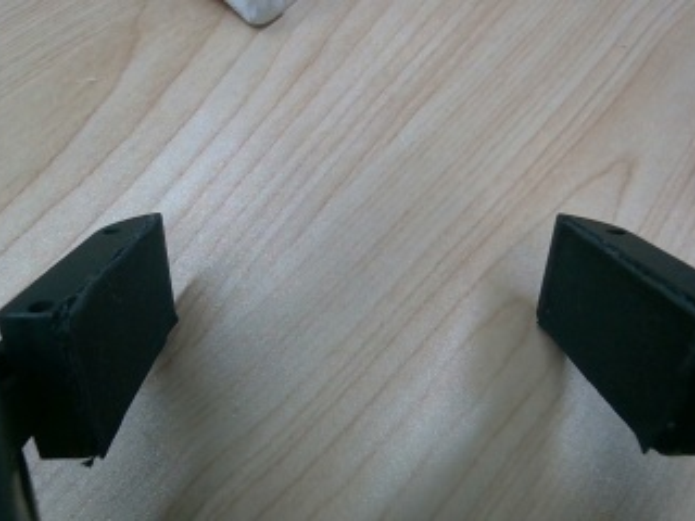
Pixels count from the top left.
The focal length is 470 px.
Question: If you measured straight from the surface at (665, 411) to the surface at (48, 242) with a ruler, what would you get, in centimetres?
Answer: 11.9 centimetres.

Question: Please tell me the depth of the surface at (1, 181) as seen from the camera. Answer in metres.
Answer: 0.110 metres.

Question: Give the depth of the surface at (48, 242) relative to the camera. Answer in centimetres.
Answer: 10.4 centimetres.

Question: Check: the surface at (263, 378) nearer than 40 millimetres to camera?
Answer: No.

